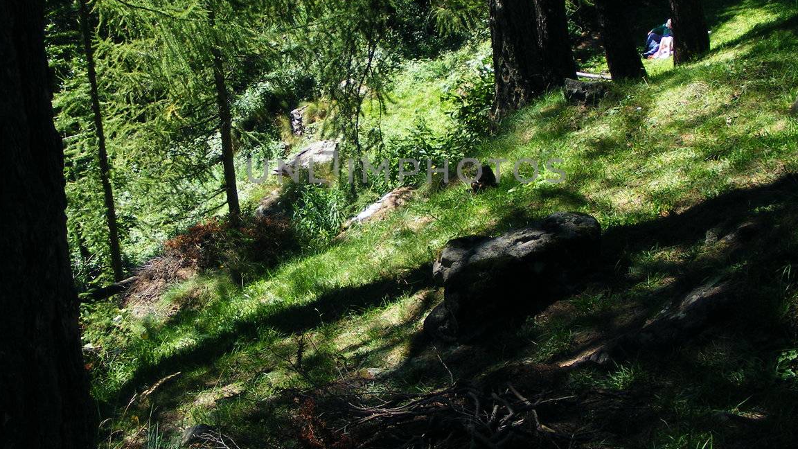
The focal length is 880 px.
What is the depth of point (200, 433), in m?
5.207
